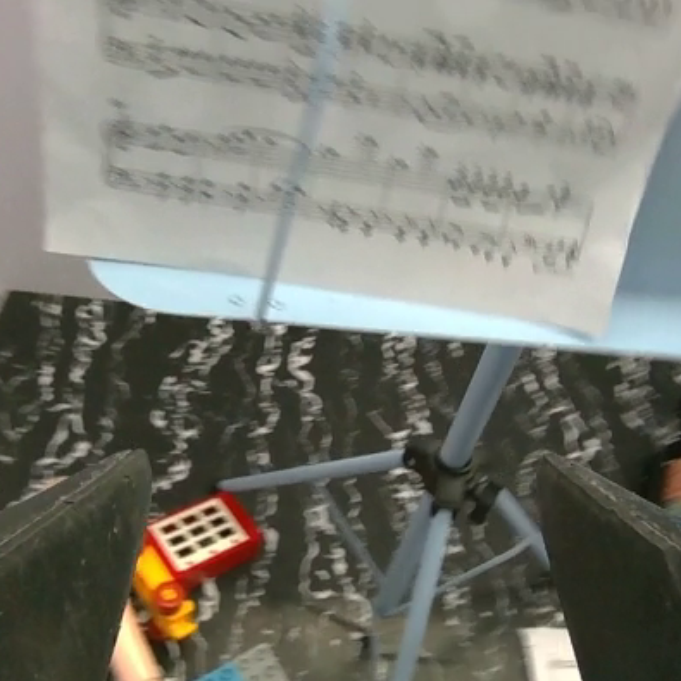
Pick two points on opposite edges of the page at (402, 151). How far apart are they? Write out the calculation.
True size ≈ 21.6 cm
Opposite edges: (43, 151), (656, 151)
Size in pixels = 656 - 43 = 613 px
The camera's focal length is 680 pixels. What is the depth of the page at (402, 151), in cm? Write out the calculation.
Distance = focal length * true size / size in pixels = 680 * 21.6 / 613 = 24.0 cm
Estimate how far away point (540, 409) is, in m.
0.874
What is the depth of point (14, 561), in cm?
8.9
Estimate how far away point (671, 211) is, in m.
0.267
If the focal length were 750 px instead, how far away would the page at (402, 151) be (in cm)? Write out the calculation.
Distance = focal length * true size / size in pixels = 750 * 21.6 / 613 = 26.4 cm
